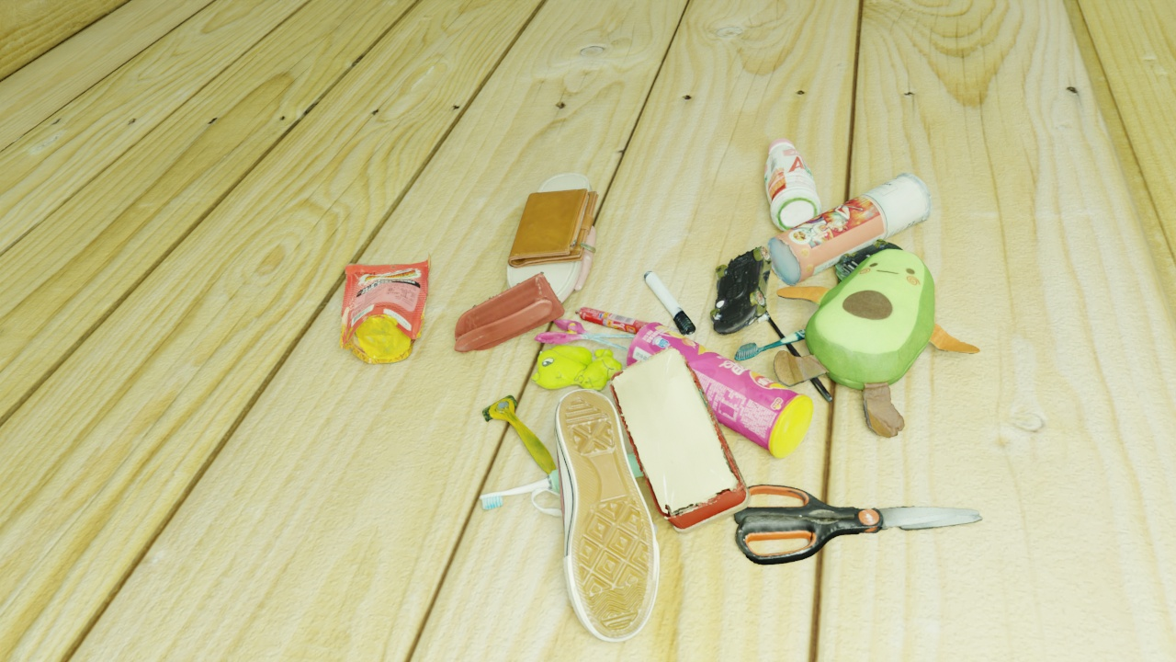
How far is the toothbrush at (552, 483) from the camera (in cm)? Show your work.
Opposite edges: (479, 499), (638, 463)
Real size across the line of sight ≈ 17.3 cm
Apparent size = √((638 - 479)² + (499 - 463)²) = 163 px
Focal length ≈ 840 px
Distance from the camera = focal length · real size / apparent size = 840 · 17.3 / 163 = 89.2 cm
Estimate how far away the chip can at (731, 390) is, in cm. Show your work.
Opposite edges: (628, 346), (805, 434)
Real size across the line of sight ≈ 21.8 cm
Apparent size = √((805 - 628)² + (434 - 346)²) = 198 px
Distance from the camera = focal length · real size / apparent size = 840 · 21.8 / 198 = 92.5 cm
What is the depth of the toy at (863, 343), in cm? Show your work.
Opposite edges: (777, 293), (894, 406)
Real size across the line of sight ≈ 18.3 cm
Apparent size = √((894 - 777)² + (406 - 293)²) = 163 px
Distance from the camera = focal length · real size / apparent size = 840 · 18.3 / 163 = 94.3 cm
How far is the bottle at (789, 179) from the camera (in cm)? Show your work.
Opposite edges: (775, 140), (800, 224)
Real size across the line of sight ≈ 12.6 cm
Apparent size = √((800 - 775)² + (224 - 140)²) = 88 px
Distance from the camera = focal length · real size / apparent size = 840 · 12.6 / 88 = 120.3 cm
